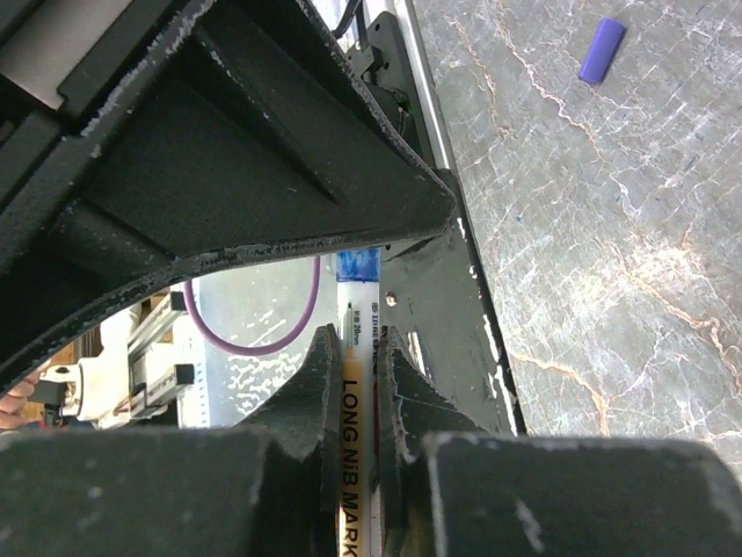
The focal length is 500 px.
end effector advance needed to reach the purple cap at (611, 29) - 18.4 centimetres.
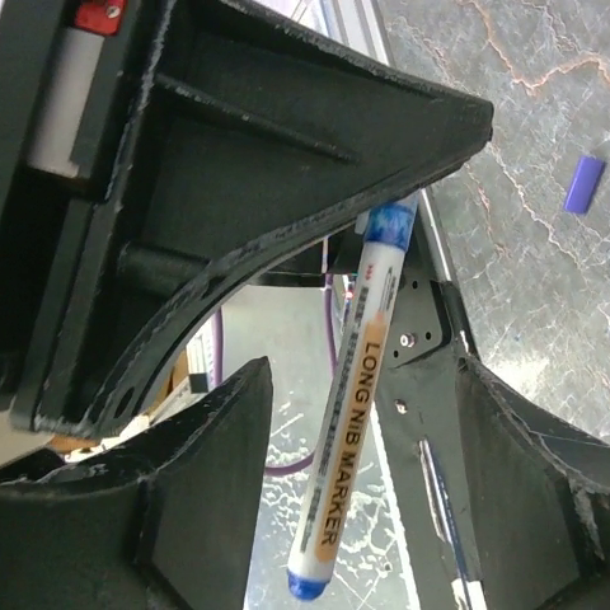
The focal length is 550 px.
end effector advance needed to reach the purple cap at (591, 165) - 16.2 centimetres.
